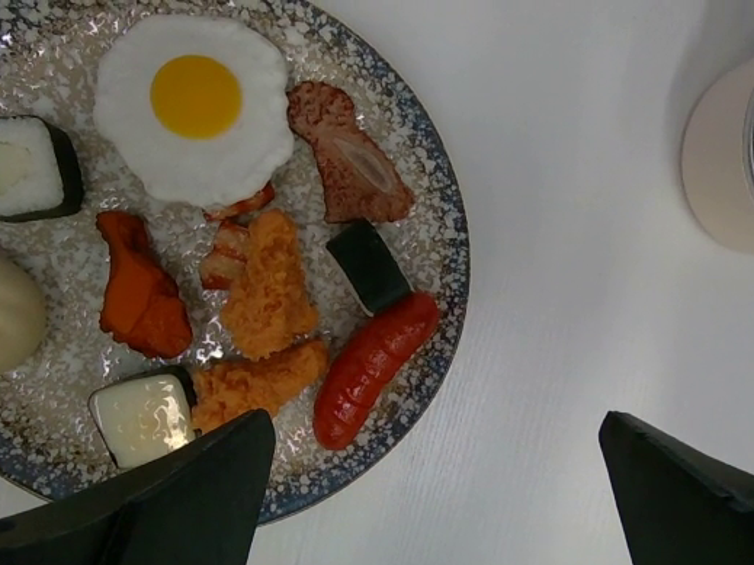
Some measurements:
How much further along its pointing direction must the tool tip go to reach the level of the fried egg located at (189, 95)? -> About 17.2cm along the axis.
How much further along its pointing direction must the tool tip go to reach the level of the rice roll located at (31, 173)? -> About 13.5cm along the axis.
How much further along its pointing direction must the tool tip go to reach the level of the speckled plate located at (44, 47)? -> About 19.0cm along the axis.
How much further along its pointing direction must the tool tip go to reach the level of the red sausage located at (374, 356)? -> About 9.8cm along the axis.
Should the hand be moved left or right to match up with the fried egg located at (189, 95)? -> Hmm, left.
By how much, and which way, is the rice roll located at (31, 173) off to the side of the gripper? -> 18.1cm to the left.
